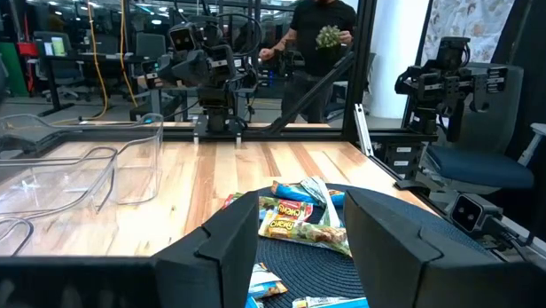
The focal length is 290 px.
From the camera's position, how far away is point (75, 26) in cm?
339.2

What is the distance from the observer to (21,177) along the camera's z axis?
50.4 centimetres

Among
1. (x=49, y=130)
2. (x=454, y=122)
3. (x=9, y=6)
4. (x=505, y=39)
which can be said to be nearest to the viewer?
(x=49, y=130)

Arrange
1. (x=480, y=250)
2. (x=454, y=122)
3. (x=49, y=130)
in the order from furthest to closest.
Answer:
(x=454, y=122) → (x=49, y=130) → (x=480, y=250)

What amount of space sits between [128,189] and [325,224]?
1.084ft

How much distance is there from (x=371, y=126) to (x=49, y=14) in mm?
4036

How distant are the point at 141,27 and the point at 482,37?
3.06 metres

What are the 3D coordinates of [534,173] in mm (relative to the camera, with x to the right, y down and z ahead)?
(1558, 116, 1667)

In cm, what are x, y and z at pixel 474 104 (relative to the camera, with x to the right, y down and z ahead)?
(50.1, -12.3, 69.8)

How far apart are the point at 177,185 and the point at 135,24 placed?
9.993 ft

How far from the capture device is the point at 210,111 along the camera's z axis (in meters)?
0.73

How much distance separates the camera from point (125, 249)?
0.35 m

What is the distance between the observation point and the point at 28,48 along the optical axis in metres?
3.29

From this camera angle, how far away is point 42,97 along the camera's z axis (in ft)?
11.54

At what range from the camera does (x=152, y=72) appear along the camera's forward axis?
0.57 metres

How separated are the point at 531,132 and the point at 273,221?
2077mm

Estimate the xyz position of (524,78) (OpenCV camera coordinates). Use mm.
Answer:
(1589, -477, 1769)

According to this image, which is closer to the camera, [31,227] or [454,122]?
[31,227]

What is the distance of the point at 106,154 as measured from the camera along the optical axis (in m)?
0.63

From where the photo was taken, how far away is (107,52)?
3401mm

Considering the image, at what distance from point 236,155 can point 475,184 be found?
1.65m

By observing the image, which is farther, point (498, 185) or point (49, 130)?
point (498, 185)

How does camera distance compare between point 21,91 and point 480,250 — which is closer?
point 480,250
